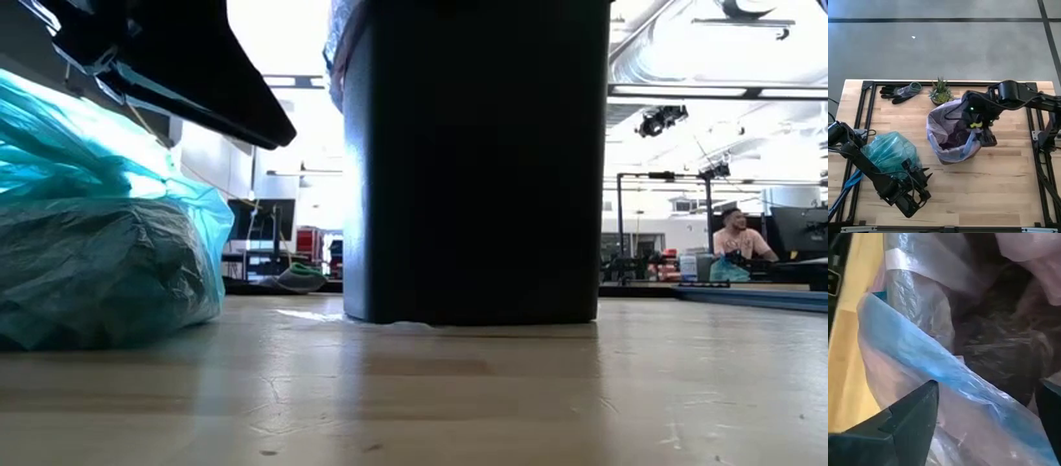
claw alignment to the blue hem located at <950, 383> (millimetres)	left 20, up 6
